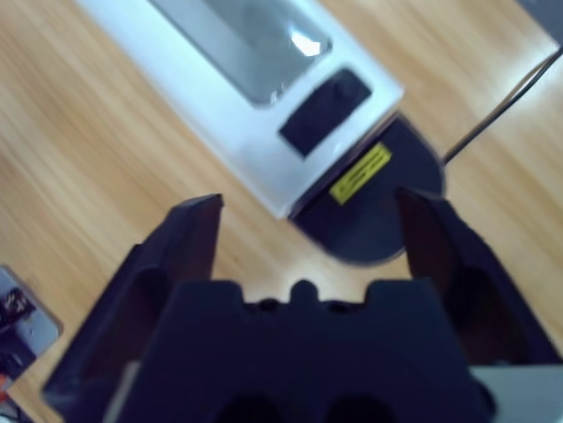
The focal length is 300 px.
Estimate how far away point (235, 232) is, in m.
0.35
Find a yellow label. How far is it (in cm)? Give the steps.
Location: (361, 173)
Edges: (334, 199), (387, 147)
Span in the image = sqrt((387 - 334)**2 + (199 - 147)**2) = 74 px
True span ~ 4.9 cm
Distance from the camera = focal length * true span / span in the image = 300 * 4.9 / 74 = 19.9 cm
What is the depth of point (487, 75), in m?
0.38
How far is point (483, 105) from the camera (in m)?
0.37
